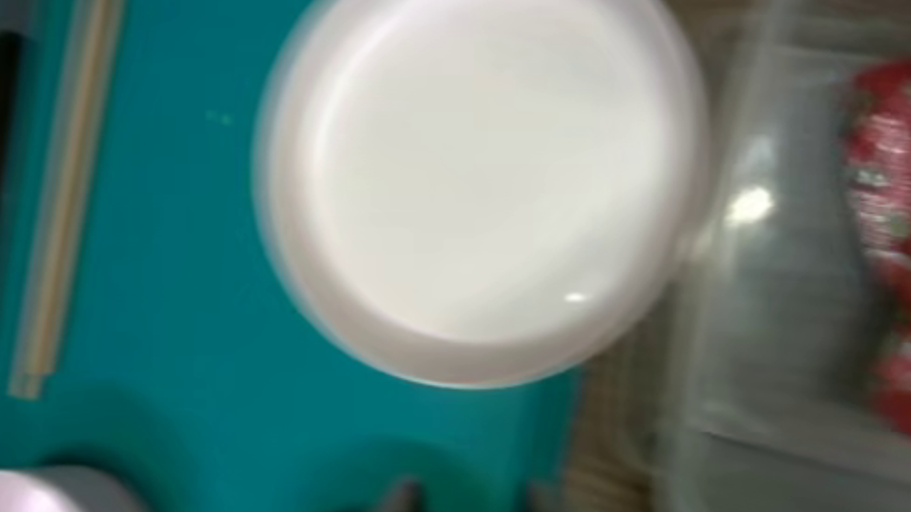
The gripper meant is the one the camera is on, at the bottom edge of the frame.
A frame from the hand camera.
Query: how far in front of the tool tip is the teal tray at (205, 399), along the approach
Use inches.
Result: 7.2 in
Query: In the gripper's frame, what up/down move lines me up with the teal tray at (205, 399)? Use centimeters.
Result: 10.7 cm down
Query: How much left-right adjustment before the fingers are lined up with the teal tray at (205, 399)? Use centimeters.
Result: 13.4 cm to the left
